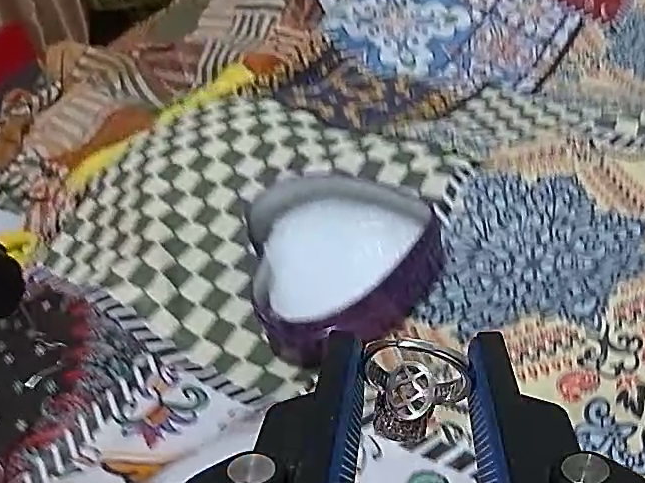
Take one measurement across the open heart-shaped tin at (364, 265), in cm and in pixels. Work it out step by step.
Physical span ≈ 9.5 cm
Edge pixels: (253, 274), (444, 260)
Span in the image = √((444 - 253)² + (274 - 260)²) = 192 px
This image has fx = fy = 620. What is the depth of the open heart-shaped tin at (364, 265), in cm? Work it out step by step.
Distance = focal length · physical span / span in the image = 620 · 9.5 / 192 = 30.7 cm
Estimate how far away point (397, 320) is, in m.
0.298
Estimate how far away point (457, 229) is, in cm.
33.7
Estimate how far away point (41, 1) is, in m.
1.584
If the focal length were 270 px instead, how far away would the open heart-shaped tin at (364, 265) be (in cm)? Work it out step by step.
Distance = focal length · physical span / span in the image = 270 · 9.5 / 192 = 13.4 cm
